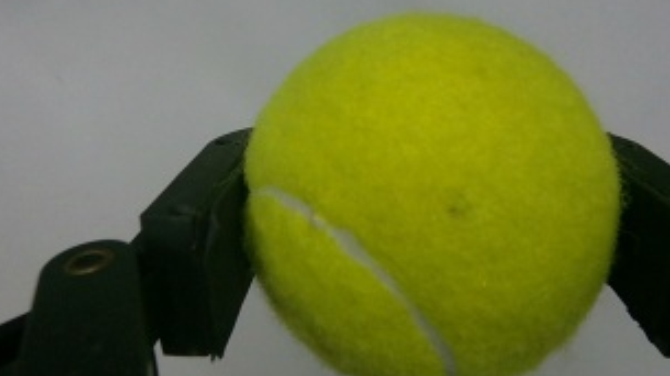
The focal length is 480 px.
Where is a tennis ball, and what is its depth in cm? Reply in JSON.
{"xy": [429, 163], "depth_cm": 6.6}
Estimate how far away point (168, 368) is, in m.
0.183
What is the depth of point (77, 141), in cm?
20.8
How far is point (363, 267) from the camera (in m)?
0.066
